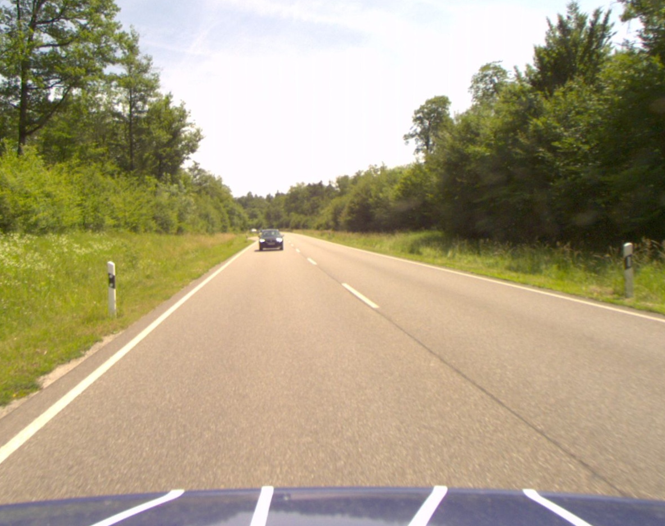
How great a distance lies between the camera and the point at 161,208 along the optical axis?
1586 inches

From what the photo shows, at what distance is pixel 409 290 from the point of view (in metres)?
13.3

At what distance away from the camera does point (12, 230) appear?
1704cm

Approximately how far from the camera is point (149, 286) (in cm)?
1593

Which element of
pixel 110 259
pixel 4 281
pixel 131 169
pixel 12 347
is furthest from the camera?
pixel 131 169

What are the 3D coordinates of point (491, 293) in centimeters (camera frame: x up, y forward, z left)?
(-66, 1246, -355)

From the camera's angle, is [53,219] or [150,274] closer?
[150,274]

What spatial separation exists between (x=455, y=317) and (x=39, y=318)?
322 inches

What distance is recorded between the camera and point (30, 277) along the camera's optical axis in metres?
13.0

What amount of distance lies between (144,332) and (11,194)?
13213 mm

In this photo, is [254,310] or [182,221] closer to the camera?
[254,310]

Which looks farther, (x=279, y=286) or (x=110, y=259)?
(x=110, y=259)

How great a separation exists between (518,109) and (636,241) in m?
10.4

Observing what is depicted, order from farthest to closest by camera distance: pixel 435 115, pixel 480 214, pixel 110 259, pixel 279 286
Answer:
pixel 435 115 > pixel 480 214 > pixel 110 259 > pixel 279 286

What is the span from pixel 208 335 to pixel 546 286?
29.9 feet

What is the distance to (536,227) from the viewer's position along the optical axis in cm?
2949

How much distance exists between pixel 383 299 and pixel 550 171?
1436 centimetres

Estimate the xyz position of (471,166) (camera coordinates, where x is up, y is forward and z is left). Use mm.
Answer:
(5684, 30768, -7829)

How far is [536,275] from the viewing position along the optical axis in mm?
16861

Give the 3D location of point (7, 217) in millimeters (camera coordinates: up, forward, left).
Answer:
(1610, 16765, 11607)

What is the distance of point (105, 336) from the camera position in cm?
776

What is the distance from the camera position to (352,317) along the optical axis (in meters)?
9.47

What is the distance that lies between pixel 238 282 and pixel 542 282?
8.60 metres
